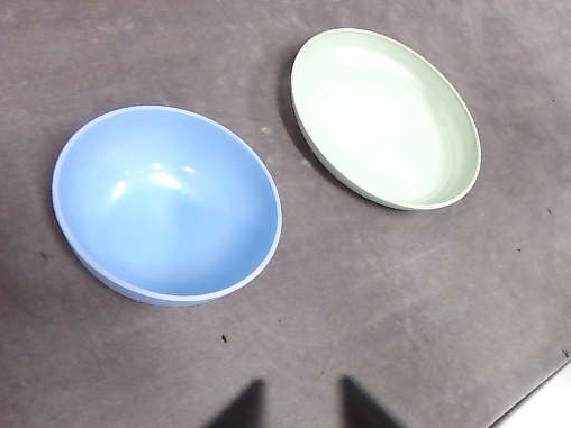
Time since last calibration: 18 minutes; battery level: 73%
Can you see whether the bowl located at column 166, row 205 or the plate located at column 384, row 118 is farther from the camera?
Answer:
the plate
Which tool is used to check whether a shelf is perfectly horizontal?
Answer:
A spirit level
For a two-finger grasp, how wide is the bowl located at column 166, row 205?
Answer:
5.4 inches
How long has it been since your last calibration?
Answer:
It has been 18 minutes since my last calibration.
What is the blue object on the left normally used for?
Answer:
It is normally used for holding food, such as soup or cereal.
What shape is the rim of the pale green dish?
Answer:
Its rim is round.
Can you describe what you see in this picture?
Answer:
A deep blue bowl and a shallow pale green dish sit on a greyish-brown surface, with the dark, blurry tips of your gripper at the bottom edge.
